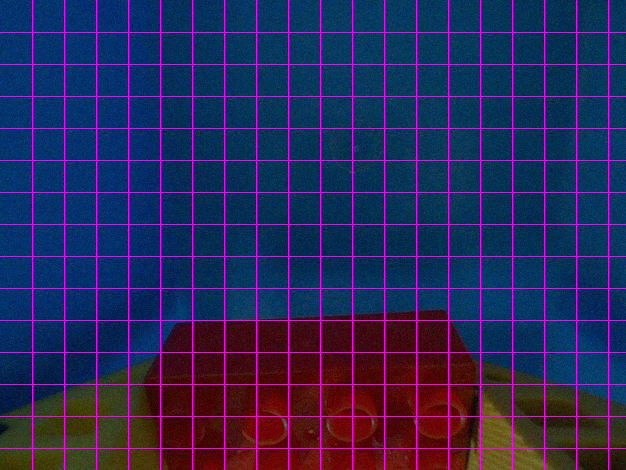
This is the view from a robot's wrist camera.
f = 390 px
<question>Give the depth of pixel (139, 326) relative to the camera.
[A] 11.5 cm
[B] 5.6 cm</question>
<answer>[A] 11.5 cm</answer>
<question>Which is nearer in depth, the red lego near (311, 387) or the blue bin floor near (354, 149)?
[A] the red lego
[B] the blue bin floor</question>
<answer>[A] the red lego</answer>
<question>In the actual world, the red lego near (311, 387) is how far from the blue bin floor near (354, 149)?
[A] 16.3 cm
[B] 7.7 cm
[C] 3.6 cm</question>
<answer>[B] 7.7 cm</answer>
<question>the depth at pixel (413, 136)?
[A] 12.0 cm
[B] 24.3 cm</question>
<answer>[A] 12.0 cm</answer>
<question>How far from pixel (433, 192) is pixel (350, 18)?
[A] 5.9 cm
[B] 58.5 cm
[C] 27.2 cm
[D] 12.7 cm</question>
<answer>[A] 5.9 cm</answer>
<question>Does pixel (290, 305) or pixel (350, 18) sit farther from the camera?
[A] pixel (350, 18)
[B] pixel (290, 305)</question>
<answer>[B] pixel (290, 305)</answer>
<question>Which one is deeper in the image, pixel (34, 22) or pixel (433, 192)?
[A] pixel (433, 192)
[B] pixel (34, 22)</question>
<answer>[A] pixel (433, 192)</answer>
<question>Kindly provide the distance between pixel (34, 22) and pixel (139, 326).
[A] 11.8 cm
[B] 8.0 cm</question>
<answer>[B] 8.0 cm</answer>
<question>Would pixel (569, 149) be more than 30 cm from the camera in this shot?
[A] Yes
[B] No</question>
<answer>[B] No</answer>
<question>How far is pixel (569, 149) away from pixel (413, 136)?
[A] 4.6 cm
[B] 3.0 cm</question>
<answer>[A] 4.6 cm</answer>
